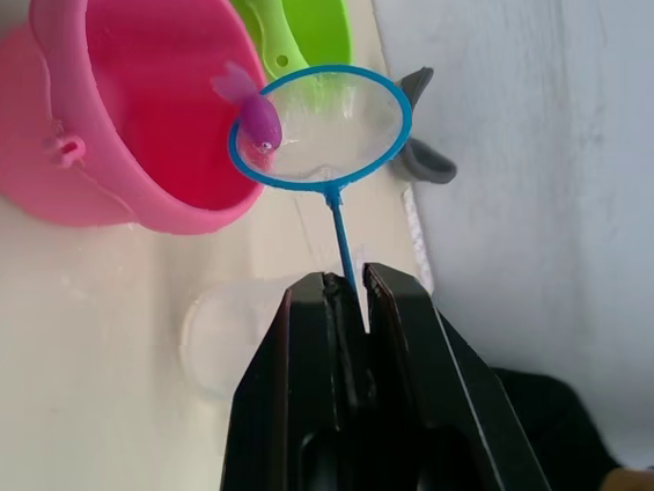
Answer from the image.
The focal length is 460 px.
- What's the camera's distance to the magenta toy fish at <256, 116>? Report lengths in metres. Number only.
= 0.184
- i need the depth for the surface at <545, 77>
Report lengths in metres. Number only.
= 0.667
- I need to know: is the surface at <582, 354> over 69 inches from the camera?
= no
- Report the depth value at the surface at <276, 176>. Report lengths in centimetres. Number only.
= 17.2
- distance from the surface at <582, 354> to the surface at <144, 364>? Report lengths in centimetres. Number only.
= 87.2
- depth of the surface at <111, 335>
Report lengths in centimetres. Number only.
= 24.6
